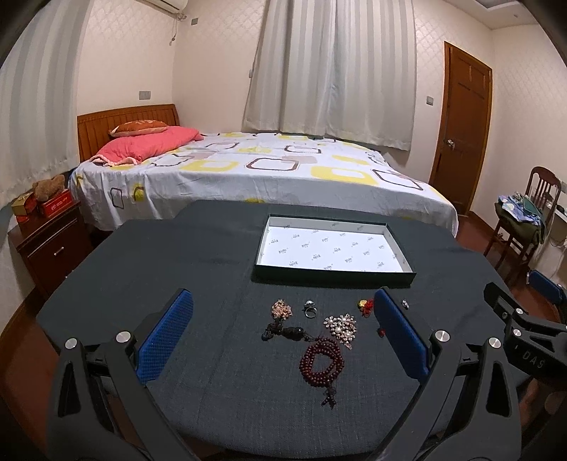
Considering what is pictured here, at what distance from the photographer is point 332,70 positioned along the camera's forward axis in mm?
1589

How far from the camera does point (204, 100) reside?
6.203ft

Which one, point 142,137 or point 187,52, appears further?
point 187,52

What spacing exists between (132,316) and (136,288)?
2.83 inches

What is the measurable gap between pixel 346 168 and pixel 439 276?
0.64 metres

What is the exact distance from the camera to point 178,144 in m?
1.35

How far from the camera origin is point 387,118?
5.627ft

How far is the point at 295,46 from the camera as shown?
1.48m

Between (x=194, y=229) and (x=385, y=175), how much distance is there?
85.1 centimetres

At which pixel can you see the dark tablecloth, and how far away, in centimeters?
(149, 270), 39.2 centimeters

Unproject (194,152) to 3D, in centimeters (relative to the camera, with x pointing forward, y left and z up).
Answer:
(117.0, 53.2, 45.6)

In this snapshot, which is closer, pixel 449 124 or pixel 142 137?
pixel 142 137

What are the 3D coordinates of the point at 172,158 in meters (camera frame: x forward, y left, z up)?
(1.032, 0.600, 0.379)

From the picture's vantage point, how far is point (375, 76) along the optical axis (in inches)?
60.14

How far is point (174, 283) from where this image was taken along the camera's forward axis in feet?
1.22

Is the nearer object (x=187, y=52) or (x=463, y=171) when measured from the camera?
(x=187, y=52)

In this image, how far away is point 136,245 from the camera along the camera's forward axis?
45.8 centimetres

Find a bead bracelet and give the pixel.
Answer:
(321, 362)

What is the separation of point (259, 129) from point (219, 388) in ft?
6.84
